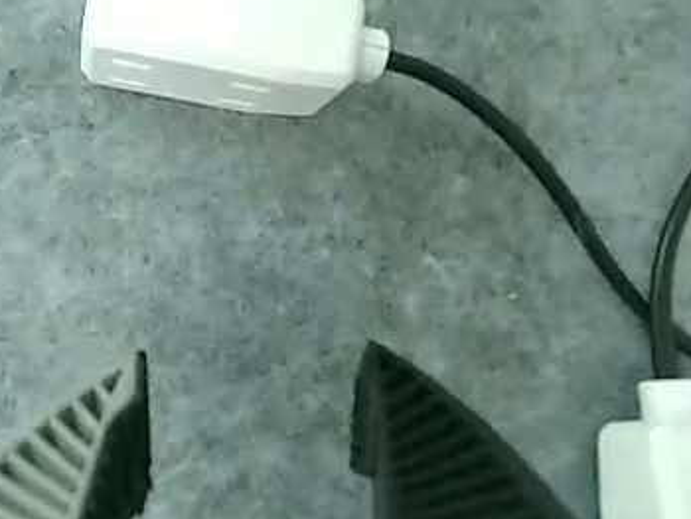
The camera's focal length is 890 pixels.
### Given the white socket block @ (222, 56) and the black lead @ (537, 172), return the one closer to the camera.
white socket block

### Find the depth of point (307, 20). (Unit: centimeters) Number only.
15.8

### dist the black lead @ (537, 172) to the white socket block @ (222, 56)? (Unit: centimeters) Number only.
7.4

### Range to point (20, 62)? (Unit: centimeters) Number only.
17.2

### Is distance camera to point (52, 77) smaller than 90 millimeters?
No

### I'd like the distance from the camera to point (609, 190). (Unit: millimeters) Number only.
198

